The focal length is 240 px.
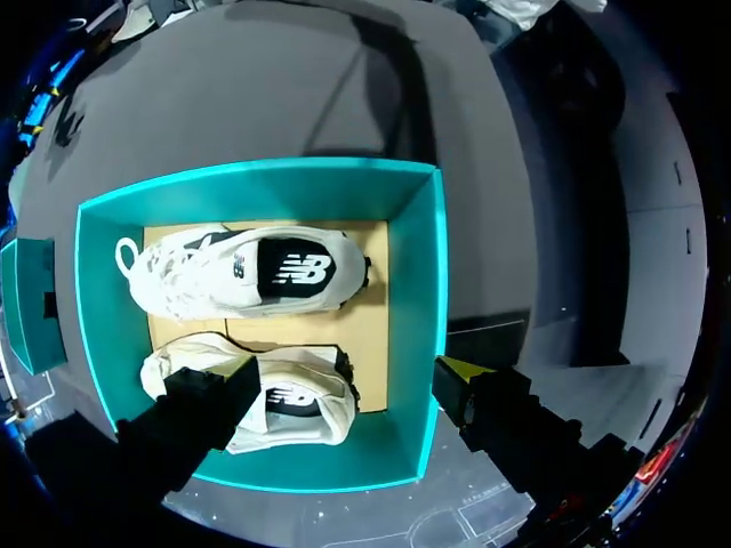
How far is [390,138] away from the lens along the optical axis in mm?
303

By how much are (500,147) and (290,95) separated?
0.36 meters

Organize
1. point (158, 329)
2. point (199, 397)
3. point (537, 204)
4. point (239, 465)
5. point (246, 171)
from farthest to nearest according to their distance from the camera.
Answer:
point (537, 204) → point (158, 329) → point (239, 465) → point (246, 171) → point (199, 397)

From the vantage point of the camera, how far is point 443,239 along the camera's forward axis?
6.70 inches

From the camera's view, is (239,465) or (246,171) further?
(239,465)

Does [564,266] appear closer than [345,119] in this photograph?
No

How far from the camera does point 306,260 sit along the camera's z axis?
0.794 feet

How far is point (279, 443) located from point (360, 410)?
137 mm

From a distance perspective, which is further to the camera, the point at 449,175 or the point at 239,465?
the point at 449,175

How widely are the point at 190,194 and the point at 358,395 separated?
0.31 m

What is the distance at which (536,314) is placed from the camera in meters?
0.35

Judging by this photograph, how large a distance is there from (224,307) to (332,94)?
0.32 meters

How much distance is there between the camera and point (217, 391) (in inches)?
2.35

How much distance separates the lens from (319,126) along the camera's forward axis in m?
0.29

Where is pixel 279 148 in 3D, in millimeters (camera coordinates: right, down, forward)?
(-105, -167, 282)

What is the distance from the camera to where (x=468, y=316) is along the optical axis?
0.33 m

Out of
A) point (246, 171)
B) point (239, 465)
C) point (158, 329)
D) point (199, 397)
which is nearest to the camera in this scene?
point (199, 397)

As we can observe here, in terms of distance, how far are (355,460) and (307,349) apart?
14.7 cm

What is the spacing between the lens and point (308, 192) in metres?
0.20

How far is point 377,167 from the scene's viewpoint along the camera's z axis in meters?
0.16

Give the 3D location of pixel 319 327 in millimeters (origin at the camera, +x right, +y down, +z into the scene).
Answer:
(-48, 67, 293)

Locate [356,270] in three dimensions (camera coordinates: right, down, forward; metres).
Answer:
(-0.001, -0.003, 0.190)

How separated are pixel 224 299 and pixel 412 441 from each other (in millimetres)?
226
